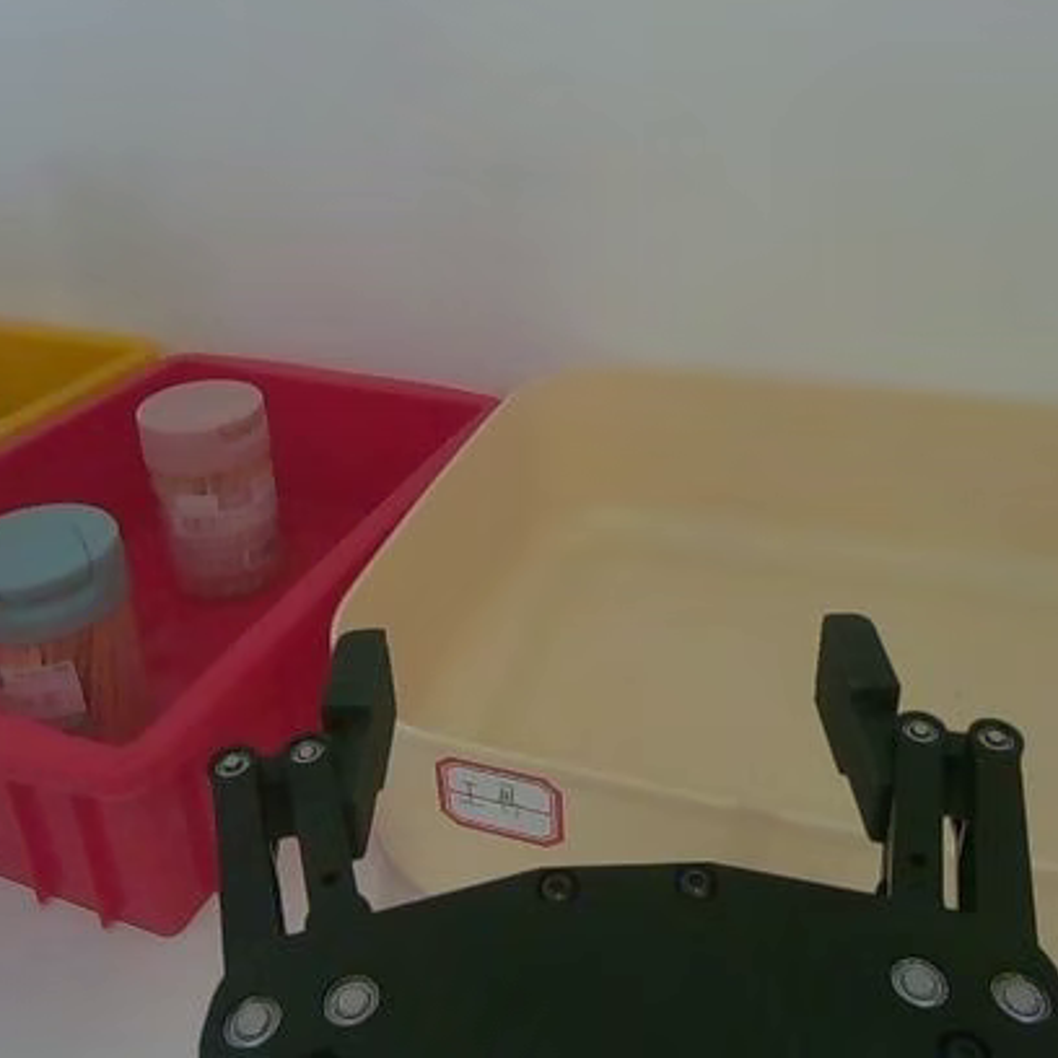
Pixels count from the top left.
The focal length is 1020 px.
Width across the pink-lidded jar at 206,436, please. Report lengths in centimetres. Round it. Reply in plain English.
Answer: The true width of the pink-lidded jar at 206,436 is 5 cm.
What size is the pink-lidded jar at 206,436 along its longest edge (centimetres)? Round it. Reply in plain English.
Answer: The real-world length of the pink-lidded jar at 206,436 comes to approximately 9 cm.
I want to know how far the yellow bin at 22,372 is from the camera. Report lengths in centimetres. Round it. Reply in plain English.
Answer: By my estimate, the yellow bin at 22,372 is 54 cm from the camera.
